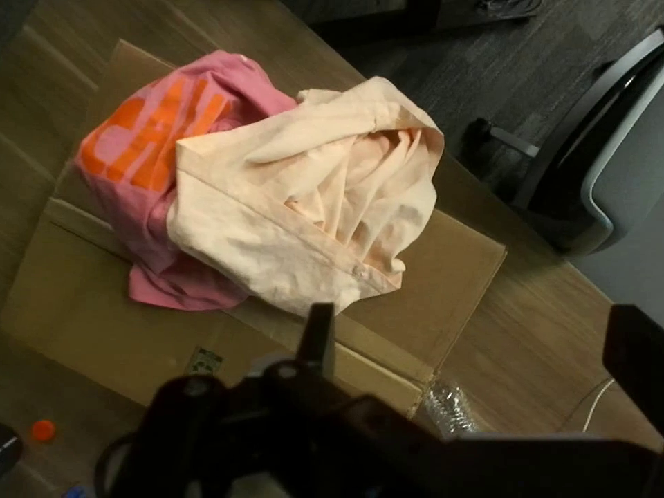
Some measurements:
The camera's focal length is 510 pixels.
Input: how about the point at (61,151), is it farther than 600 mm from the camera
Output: Yes
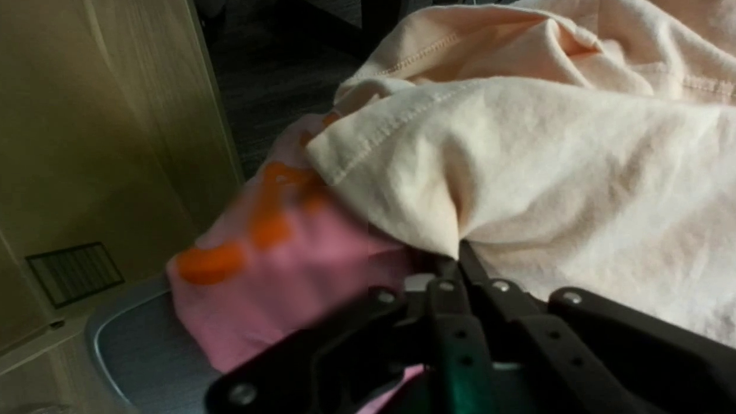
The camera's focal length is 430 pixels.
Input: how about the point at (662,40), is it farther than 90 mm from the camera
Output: Yes
